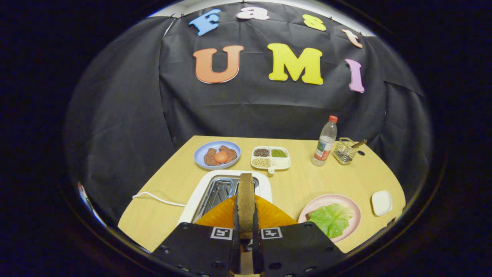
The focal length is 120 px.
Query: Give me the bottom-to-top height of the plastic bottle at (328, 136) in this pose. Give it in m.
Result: 0.229
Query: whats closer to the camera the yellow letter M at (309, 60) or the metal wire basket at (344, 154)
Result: metal wire basket
